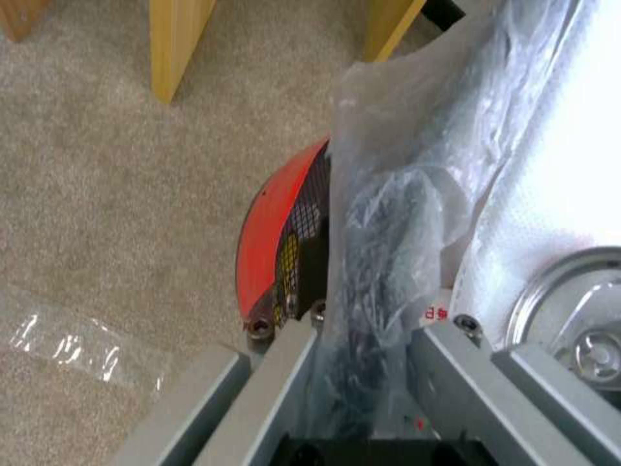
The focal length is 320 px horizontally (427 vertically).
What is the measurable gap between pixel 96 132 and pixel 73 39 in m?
0.100

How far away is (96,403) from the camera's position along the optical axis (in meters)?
0.314

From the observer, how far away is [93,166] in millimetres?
365

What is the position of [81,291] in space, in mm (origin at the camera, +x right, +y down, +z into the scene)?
(-239, 46, 331)

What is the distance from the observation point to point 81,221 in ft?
1.136

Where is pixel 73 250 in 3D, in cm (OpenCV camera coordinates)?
(-25.2, 1.4, 33.7)

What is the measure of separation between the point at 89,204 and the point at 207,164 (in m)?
0.138

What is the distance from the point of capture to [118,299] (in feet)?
1.125

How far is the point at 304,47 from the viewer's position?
1.756 ft

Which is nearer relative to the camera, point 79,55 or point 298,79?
point 79,55

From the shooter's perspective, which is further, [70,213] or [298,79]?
[298,79]

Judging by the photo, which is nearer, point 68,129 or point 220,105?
point 68,129

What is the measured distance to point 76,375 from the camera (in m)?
0.313

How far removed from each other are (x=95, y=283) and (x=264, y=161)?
0.234 meters

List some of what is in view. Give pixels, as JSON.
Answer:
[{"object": "small round red trash bin", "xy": [269, 239]}]

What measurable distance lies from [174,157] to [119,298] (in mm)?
144

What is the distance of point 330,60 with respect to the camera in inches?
21.87

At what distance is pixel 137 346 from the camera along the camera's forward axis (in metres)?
0.339
